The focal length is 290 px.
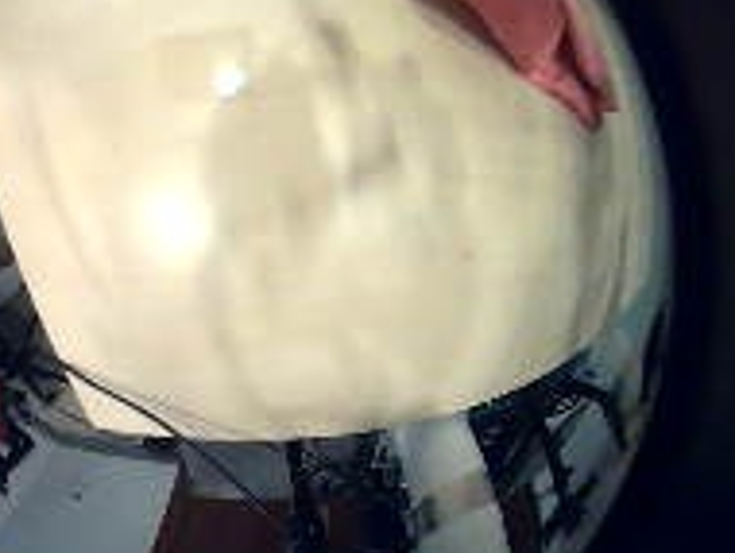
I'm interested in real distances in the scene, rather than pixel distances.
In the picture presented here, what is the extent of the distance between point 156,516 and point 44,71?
170.7cm

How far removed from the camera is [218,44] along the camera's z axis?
0.14 m

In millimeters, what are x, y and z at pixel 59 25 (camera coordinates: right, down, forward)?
(-170, -191, 79)

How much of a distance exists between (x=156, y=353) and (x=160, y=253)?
0.10m

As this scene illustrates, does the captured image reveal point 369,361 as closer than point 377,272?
No

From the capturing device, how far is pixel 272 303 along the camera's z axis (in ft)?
0.74

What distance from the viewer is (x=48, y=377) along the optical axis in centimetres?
74.1

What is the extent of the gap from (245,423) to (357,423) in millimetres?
119

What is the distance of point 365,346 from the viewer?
10.76 inches

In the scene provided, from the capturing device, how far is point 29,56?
7.2 cm

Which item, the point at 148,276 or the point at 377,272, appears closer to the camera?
the point at 148,276

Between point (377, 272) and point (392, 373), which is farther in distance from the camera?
point (392, 373)

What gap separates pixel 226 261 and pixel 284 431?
8.06 inches

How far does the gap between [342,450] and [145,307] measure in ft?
1.52

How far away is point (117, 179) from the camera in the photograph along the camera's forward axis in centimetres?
14.2

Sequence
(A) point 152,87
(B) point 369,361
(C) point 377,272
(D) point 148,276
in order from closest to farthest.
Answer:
(A) point 152,87 < (D) point 148,276 < (C) point 377,272 < (B) point 369,361

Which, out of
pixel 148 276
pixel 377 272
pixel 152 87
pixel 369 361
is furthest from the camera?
pixel 369 361

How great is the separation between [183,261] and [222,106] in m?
0.12

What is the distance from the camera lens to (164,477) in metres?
1.12

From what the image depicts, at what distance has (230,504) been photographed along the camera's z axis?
118.0cm

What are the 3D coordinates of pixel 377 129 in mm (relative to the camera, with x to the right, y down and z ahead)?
(15, -95, 201)

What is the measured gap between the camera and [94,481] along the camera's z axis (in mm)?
906

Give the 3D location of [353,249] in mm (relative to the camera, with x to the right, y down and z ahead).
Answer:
(-10, -19, 229)
